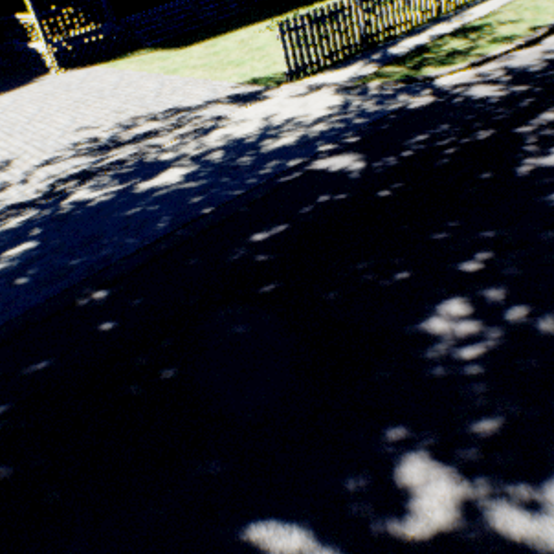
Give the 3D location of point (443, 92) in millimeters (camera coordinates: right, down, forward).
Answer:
(2753, -3097, 9487)

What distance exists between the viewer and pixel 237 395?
486 centimetres

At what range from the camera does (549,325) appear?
15.5ft

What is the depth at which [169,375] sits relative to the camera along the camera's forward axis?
17.2 ft

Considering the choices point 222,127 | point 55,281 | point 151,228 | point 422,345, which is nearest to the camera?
point 422,345

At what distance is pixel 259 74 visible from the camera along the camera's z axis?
13306mm

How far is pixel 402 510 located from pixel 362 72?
9.28 m

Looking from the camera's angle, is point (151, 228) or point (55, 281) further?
point (151, 228)

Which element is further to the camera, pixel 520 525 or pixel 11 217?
pixel 11 217

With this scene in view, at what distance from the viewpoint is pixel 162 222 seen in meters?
7.72

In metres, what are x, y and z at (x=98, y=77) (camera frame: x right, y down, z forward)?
(-5.52, -6.19, 17.37)

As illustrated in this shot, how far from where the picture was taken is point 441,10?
14.0 meters

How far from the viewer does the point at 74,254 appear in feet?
24.7

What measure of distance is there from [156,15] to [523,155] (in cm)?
1766

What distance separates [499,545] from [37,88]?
18.7m

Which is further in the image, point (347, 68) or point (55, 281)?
point (347, 68)

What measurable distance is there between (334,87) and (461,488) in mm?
8563

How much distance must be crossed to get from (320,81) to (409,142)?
395cm

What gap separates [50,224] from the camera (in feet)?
28.0

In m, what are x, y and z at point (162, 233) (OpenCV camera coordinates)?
(-1.47, -0.59, 7.47)

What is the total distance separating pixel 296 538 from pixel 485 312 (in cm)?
240

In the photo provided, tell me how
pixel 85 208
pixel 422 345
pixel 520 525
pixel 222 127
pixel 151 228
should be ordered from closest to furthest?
pixel 520 525 → pixel 422 345 → pixel 151 228 → pixel 85 208 → pixel 222 127

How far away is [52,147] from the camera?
12.1 metres
